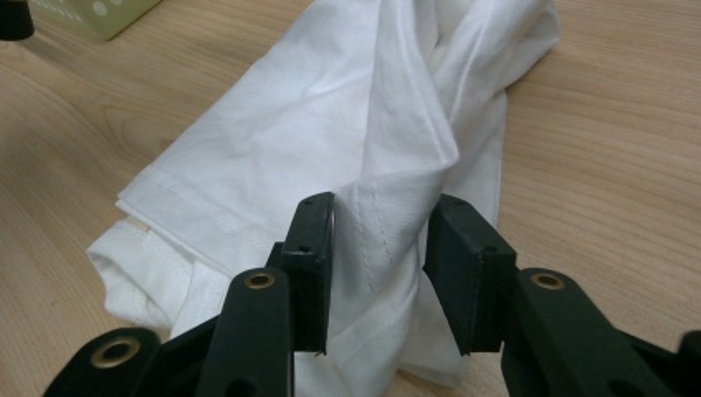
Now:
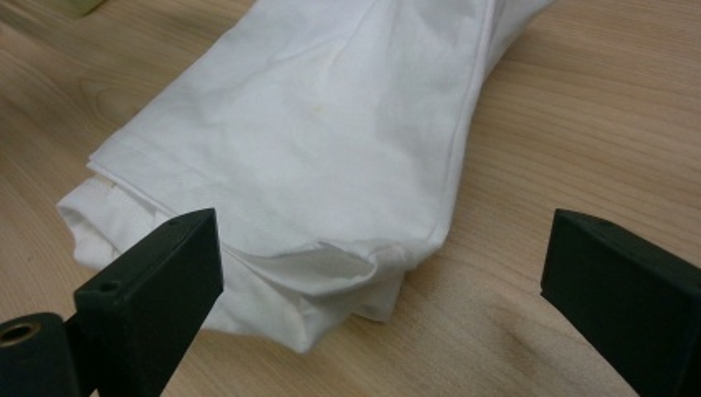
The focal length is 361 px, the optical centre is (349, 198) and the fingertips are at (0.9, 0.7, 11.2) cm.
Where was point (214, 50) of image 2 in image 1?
[244, 79]
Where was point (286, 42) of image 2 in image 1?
[322, 72]
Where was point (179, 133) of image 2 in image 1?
[211, 167]
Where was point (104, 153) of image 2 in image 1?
[134, 190]
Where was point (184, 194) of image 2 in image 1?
[220, 238]
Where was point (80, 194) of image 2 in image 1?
[112, 238]
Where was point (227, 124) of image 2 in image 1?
[262, 157]
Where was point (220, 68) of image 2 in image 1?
[252, 98]
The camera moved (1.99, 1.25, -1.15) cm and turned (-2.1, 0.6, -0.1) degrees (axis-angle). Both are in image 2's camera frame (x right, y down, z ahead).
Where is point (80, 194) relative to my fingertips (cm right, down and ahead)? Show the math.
Match in image 1: (112, 238)
Lens distortion: small
With the camera's turn undone = (112, 238) rotated by (2.1, -0.6, 0.1) degrees = (107, 224)
Disparity in y = 224 − 194 = 30 px
Pixels from centre = 224 − 198 = 26 px
Depth = (focal length × move down − pixels from centre × move ahead) ÷ disparity = (361 × 1.25 − 26 × (-1.15)) ÷ 30 = (451.25 − (-29.9)) ÷ 30 = 481.15 ÷ 30 = 16.0 cm
Right of the camera ≈ -12.1 cm
Down from the camera ≈ -0.2 cm
From the fingertips = (right, down, depth) − fingertips = (-12.1, -0.2, 16.0) − (0.9, 0.7, 11.2) = (-13.0, -0.9, 4.8) cm
Would the fingertips close on that exact spot? no
